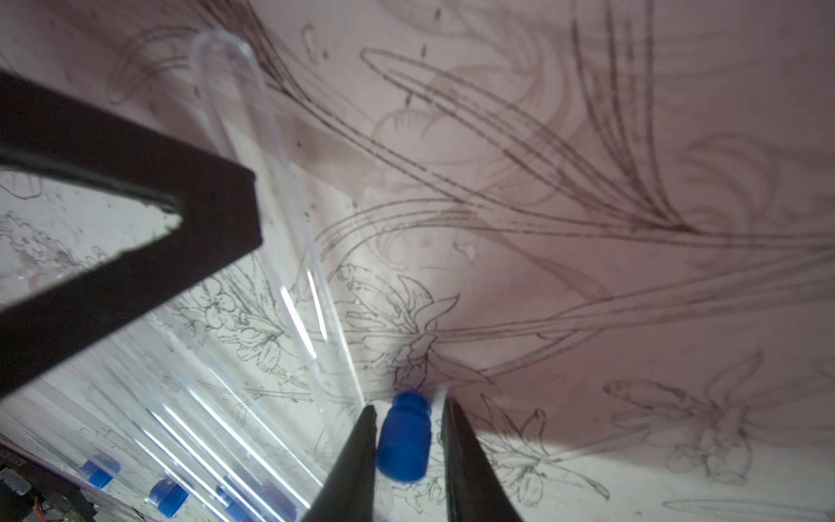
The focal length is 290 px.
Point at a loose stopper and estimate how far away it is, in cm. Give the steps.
Location: (404, 436)
Edge pixels: (380, 432), (431, 440)
Size in pixels = √((431 - 380)² + (440 - 432)²) = 52 px
Real size ≈ 1.4 cm
Depth = focal length × real size / size in pixels = 290 × 1.4 / 52 = 7.8 cm
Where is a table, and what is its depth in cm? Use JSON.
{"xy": [587, 272], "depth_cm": 6.4}
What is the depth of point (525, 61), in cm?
5.3
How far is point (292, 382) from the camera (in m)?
0.114
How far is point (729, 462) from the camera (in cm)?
7.2
